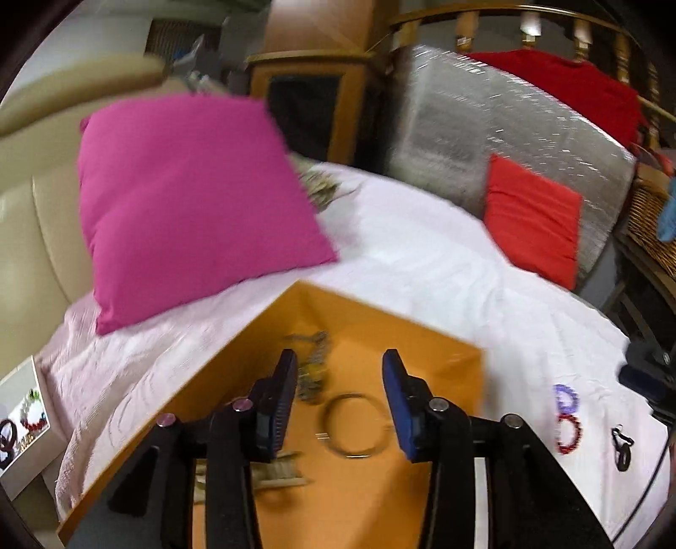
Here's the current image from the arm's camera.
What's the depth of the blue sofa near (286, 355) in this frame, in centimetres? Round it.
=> No blue sofa in view, so I can't say.
